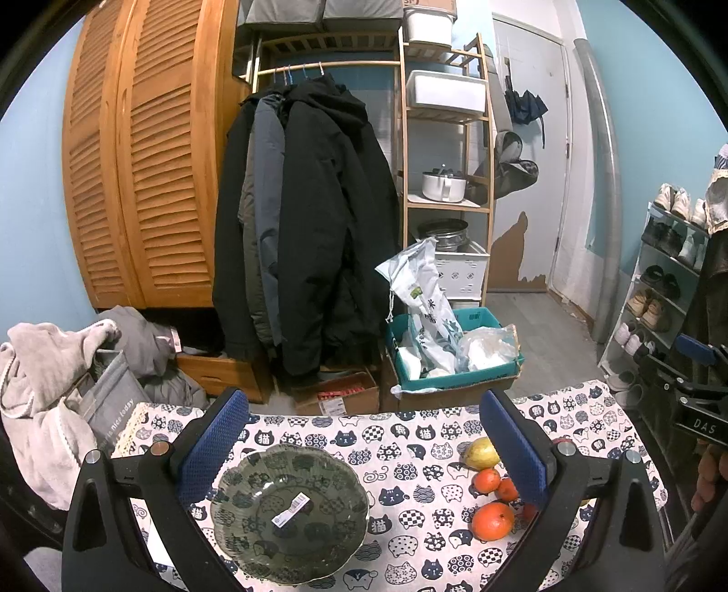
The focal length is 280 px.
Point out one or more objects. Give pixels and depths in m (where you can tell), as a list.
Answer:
- green glass bowl [291, 506]
- cat-print tablecloth [410, 437]: 0.462 m

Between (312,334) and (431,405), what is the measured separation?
1.146 ft

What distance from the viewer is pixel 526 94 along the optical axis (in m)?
0.993

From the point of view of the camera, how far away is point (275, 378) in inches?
39.93

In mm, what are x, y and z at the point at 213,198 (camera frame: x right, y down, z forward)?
(-380, -279, 603)

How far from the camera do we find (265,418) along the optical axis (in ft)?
1.623

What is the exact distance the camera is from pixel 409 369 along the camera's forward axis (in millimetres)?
708

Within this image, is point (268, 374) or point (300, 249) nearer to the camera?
point (300, 249)

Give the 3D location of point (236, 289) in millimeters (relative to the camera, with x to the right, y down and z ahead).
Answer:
(-314, -44, 650)

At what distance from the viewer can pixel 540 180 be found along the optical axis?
1406mm

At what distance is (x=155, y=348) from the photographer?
0.691m

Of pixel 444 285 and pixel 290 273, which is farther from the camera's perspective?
pixel 444 285

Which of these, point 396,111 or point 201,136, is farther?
point 396,111

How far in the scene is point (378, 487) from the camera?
0.375 metres

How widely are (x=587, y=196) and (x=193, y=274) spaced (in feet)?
6.988

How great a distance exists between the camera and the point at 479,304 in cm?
92.0

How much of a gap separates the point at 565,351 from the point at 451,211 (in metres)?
0.980

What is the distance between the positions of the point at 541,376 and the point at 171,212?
1551mm
